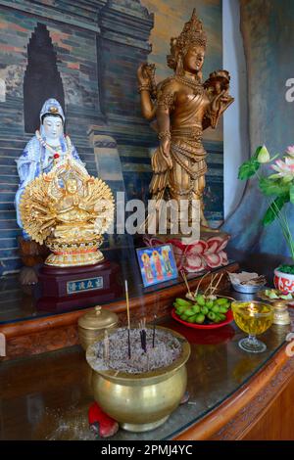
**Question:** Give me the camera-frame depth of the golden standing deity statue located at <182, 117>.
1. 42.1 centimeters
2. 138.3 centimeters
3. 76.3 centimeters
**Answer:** 2. 138.3 centimeters

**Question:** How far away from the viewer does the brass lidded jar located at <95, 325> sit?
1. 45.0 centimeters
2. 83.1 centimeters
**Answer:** 2. 83.1 centimeters

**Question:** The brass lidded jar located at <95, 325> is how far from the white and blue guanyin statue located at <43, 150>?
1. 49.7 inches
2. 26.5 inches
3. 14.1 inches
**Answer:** 2. 26.5 inches

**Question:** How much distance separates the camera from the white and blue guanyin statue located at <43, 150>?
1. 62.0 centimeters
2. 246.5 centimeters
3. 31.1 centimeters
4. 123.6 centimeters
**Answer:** 4. 123.6 centimeters

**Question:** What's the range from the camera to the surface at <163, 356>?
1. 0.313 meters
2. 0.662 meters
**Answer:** 2. 0.662 meters

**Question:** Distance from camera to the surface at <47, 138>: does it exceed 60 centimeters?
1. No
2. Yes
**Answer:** 2. Yes

